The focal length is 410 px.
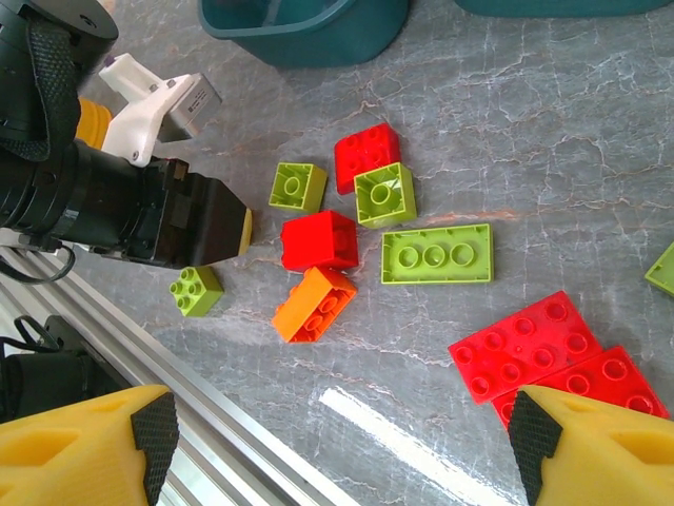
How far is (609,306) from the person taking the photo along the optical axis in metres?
0.198

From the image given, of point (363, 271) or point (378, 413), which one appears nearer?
point (378, 413)

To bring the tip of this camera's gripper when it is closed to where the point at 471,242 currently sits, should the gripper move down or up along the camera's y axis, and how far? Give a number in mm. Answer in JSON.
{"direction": "up", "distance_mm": 39}

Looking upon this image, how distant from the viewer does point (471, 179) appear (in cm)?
24.5

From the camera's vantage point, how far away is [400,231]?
0.246 m

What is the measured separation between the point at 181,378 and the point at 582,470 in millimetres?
335

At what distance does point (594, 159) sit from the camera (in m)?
0.212

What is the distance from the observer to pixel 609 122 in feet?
0.694

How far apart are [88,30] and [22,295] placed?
1.591 ft

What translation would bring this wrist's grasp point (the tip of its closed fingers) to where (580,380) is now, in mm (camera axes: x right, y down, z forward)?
(106, 23, 88)

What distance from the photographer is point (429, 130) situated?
0.265 meters

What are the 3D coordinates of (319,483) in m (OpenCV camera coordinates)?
(-0.014, 0.149, 0.261)

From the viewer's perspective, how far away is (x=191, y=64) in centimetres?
41.9

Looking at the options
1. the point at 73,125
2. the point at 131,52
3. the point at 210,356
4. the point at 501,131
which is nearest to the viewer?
the point at 73,125

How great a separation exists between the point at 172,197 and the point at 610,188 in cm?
23.6

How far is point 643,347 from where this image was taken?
188 millimetres

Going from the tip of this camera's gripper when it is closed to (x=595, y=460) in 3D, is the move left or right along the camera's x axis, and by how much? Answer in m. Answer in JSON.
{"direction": "right", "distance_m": 0.040}

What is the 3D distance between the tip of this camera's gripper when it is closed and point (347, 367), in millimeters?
177

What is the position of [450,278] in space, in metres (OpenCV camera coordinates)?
(0.061, 0.016, 0.231)

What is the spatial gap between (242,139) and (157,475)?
1.017 ft

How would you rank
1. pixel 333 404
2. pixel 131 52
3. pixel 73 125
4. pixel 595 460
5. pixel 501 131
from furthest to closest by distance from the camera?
1. pixel 131 52
2. pixel 333 404
3. pixel 501 131
4. pixel 73 125
5. pixel 595 460

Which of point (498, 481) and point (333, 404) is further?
point (333, 404)

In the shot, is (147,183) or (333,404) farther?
(333,404)

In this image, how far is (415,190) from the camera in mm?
262

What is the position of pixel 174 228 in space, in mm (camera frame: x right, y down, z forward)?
(-98, -13, 241)

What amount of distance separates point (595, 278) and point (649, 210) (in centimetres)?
4.0

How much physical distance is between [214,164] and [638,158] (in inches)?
12.31
